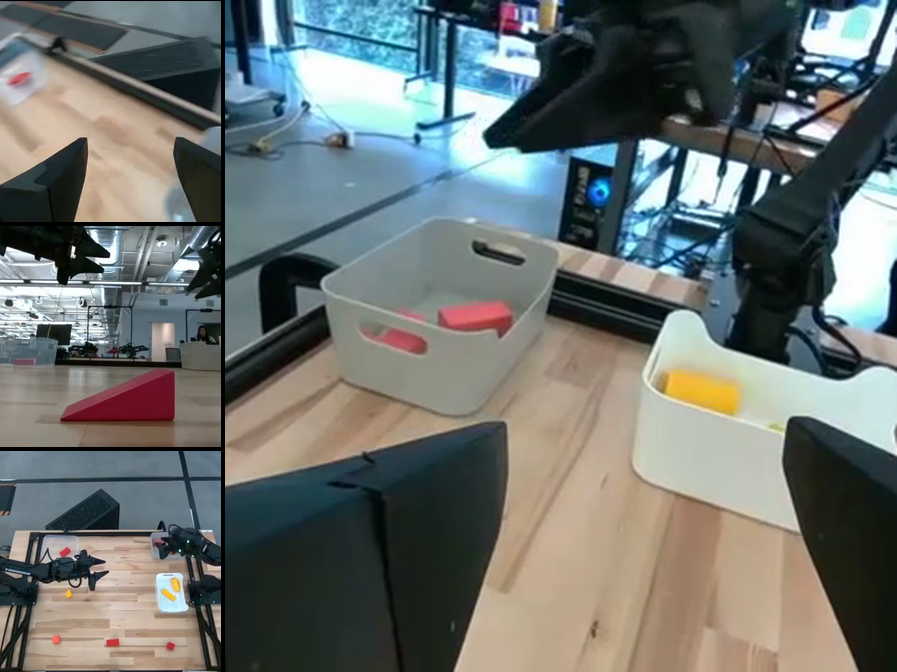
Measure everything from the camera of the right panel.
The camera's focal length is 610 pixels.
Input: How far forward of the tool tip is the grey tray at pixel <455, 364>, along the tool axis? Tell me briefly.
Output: 32.1 centimetres in the pointing direction.
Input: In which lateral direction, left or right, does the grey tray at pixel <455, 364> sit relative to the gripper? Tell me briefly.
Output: It's left for the grey tray at pixel <455, 364>.
